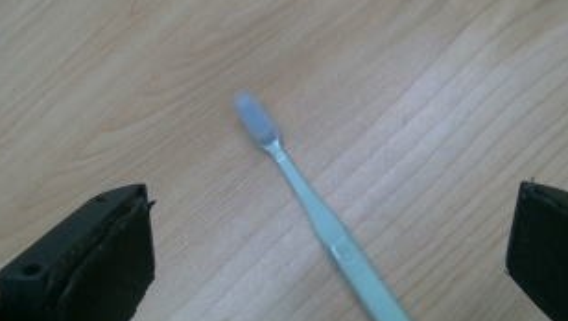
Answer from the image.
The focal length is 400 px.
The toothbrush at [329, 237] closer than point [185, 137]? Yes
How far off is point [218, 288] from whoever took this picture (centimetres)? Approx. 18.5 cm
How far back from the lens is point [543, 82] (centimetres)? Approx. 18.2 cm
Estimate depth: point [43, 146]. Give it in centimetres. Approx. 22.8 cm
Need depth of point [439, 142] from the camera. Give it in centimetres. Approx. 18.4 cm
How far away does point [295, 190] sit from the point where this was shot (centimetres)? Approx. 19.0 cm
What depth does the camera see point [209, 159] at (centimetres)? Approx. 20.5 cm
